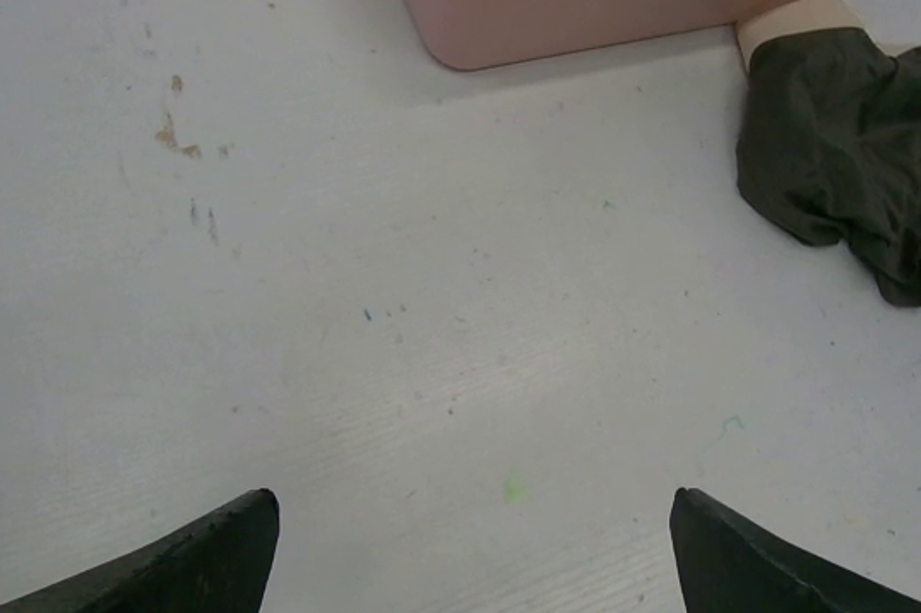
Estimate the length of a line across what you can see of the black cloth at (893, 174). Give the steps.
True size ≈ 16.4 cm
Endpoints: (893, 59), (893, 302)
Apparent size = 302 - 59 = 243 px
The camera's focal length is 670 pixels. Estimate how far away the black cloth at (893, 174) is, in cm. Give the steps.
Depth = focal length · true size / apparent size = 670 · 16.4 / 243 = 45.2 cm
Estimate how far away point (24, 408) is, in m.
0.282
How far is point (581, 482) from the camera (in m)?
0.352
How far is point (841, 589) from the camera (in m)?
0.088
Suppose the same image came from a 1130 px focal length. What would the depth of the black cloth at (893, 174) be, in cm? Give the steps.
Depth = focal length · true size / apparent size = 1130 · 16.4 / 243 = 76.3 cm
